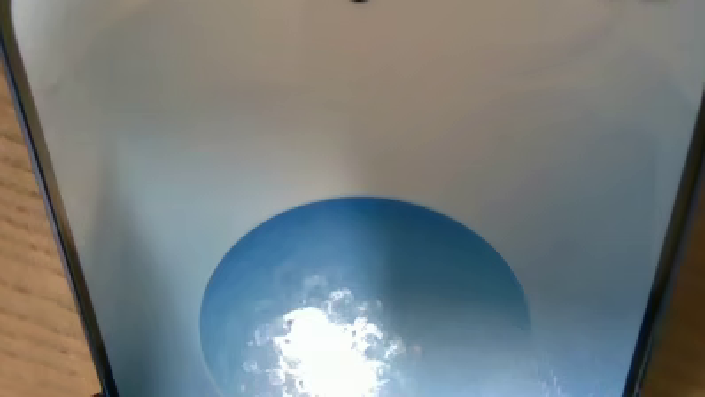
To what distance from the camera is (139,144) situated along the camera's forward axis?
0.069m

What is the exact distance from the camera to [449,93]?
0.064 metres

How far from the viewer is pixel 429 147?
0.066 metres

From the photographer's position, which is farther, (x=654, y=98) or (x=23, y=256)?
(x=23, y=256)

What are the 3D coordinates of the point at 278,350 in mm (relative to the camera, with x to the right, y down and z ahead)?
(-10, 21, 78)

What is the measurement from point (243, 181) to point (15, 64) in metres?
0.029

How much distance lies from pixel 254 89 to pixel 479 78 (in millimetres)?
25

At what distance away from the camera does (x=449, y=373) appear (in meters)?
0.077

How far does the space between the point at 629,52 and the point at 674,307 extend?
41mm

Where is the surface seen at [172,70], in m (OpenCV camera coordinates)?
(-0.020, -0.014, 0.066)

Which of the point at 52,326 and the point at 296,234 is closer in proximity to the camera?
the point at 296,234

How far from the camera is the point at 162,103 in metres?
0.067

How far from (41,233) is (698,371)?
4.04 inches

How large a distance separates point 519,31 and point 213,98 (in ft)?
0.112

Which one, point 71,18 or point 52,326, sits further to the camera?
point 52,326

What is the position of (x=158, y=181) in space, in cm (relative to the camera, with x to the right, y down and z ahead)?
(-2.3, -0.2, 7.1)

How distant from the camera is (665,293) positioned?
72 millimetres

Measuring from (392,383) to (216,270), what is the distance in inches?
1.13

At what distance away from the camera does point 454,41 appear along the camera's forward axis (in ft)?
0.204

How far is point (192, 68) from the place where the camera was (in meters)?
0.065

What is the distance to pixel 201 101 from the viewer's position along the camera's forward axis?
6.7 cm
